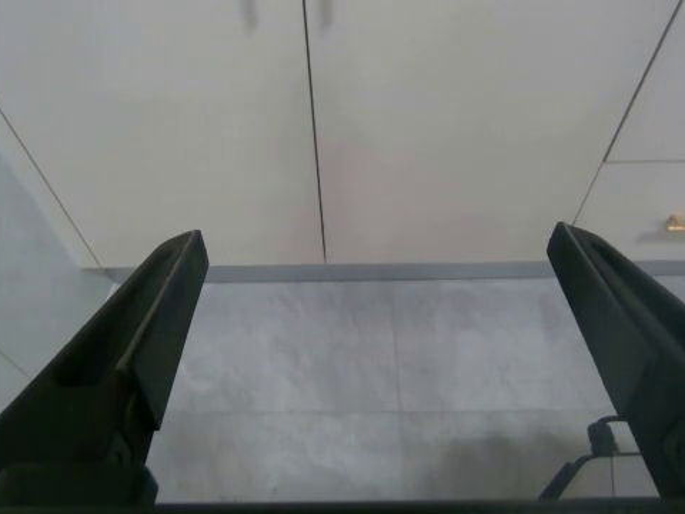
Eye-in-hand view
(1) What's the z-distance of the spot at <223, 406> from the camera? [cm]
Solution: 83.0 centimetres
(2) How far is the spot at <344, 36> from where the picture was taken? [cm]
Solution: 55.2 centimetres
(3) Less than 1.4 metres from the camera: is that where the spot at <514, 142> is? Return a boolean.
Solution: True
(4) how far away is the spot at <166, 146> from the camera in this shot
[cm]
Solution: 67.5 centimetres
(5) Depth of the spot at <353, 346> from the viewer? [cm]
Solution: 90.4 centimetres
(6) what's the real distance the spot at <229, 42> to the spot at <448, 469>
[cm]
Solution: 70.1 centimetres
